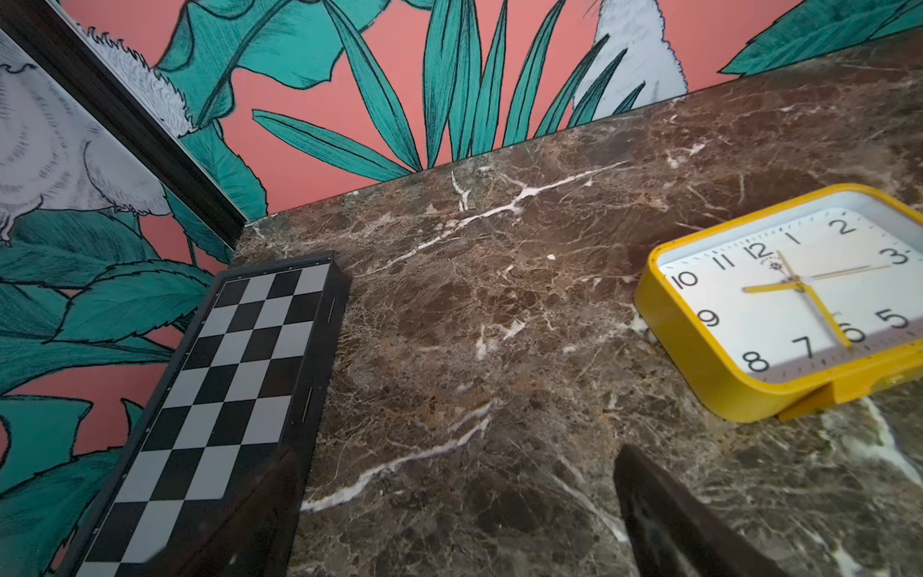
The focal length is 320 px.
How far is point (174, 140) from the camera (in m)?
0.376
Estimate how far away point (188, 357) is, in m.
0.259
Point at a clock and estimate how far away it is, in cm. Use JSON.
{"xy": [780, 301], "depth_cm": 18.6}
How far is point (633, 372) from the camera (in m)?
0.210
